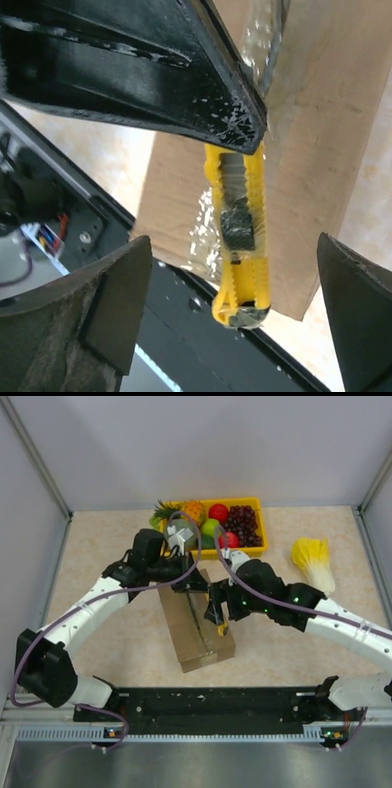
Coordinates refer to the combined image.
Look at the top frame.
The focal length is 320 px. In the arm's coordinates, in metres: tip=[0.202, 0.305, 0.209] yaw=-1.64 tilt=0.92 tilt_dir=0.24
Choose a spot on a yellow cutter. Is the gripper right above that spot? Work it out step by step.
Yellow cutter: at (240, 221)
Going straight down, the gripper lands at: (236, 242)
Gap right in the image ≈ 0.005 m
Gap up in the image ≈ 0.010 m
Image right, in the arm's axes = (cos(yaw), sin(yaw)) = (cos(-1.64), sin(-1.64)) = (-0.069, -0.998)
Image up, in the arm's axes = (-sin(yaw), cos(yaw)) = (0.998, -0.069)
Move = gap right × image right + gap up × image up = 0.005 × (-0.069, -0.998) + 0.010 × (0.998, -0.069) = (0.010, -0.006) m
Goal = tip + move = (0.202, 0.305) + (0.010, -0.006) = (0.212, 0.299) m
Distance to move = √(0.010² + (-0.006)²) = 0.012 m
Lined up (within 0.02 m)? 0.012 < 0.02, so yes
